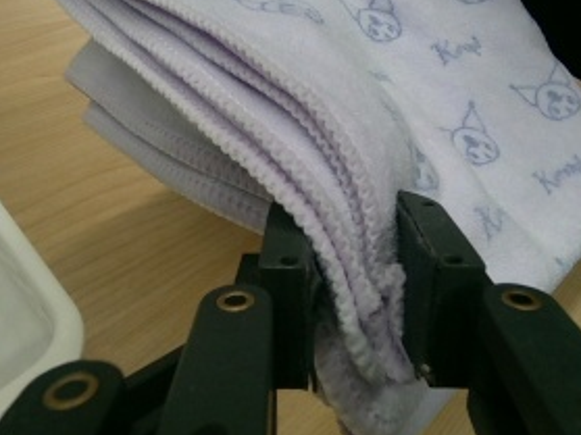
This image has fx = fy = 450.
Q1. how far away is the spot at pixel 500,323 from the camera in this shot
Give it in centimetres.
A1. 6.5 cm

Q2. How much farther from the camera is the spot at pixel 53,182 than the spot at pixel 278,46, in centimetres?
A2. 14.7 cm

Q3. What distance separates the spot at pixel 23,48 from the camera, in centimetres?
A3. 31.3 cm

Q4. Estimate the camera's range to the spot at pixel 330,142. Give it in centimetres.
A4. 9.4 cm

